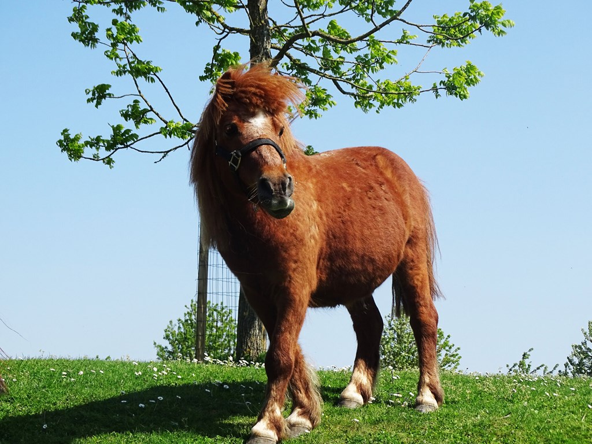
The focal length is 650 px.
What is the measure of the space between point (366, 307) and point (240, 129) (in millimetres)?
3400

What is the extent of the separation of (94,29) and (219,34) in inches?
109

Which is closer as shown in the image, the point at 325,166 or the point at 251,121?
the point at 251,121

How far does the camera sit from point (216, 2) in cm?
1243

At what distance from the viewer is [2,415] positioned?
7422 millimetres

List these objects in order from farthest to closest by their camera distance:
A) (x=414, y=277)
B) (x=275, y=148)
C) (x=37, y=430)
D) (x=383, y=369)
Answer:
1. (x=383, y=369)
2. (x=414, y=277)
3. (x=37, y=430)
4. (x=275, y=148)

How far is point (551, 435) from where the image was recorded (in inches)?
256

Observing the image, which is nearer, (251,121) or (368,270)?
(251,121)

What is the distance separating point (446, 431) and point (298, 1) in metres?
9.18

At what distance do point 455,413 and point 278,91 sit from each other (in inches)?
162

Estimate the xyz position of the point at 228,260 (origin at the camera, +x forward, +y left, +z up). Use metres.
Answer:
(6.36, 0.66, -0.38)

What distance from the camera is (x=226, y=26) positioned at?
13.6m

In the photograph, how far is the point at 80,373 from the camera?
9.04 m

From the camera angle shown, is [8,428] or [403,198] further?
[403,198]

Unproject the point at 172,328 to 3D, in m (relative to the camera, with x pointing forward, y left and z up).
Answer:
(15.77, 3.00, -2.58)

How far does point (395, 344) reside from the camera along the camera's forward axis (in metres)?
13.5

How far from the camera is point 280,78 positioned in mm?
6250

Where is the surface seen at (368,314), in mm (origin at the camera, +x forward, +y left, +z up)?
(8328, -930, -1182)

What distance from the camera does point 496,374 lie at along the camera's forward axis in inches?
428

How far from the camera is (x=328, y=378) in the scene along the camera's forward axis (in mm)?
9469

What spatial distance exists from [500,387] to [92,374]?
19.0 feet

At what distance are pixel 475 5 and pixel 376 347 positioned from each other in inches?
322

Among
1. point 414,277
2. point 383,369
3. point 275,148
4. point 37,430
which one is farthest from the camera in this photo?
point 383,369
